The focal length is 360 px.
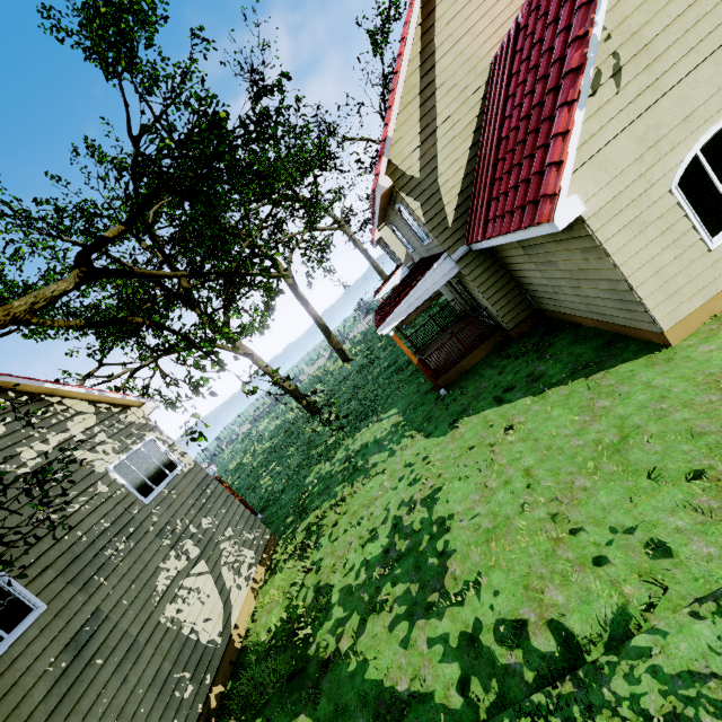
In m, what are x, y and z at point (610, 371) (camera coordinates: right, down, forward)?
(4.98, 0.21, 7.19)

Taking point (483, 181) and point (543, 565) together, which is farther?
point (483, 181)

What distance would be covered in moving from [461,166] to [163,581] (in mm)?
13394

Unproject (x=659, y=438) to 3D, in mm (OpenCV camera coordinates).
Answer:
(4407, 1141, 5332)

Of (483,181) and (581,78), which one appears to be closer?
(581,78)

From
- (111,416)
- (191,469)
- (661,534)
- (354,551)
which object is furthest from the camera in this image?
(191,469)

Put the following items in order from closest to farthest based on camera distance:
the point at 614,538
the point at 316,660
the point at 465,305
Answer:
the point at 614,538 < the point at 316,660 < the point at 465,305

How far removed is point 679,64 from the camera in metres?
5.51

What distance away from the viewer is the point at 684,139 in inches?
226

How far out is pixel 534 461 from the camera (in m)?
6.79

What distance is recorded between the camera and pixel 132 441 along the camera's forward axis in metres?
10.5

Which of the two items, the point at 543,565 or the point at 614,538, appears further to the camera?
the point at 543,565

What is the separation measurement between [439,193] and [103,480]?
470 inches

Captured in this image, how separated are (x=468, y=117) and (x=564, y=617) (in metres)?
11.5

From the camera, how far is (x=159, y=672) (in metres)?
7.30

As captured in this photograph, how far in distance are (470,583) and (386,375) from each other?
47.5 feet

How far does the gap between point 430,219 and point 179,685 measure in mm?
12810

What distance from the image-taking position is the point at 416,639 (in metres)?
5.61

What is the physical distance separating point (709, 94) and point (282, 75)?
6.56m

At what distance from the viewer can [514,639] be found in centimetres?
460

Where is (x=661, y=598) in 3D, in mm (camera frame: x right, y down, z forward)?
(3227, 2549, 3875)

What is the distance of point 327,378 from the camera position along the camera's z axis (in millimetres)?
33312

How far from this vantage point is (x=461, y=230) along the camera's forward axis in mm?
10836
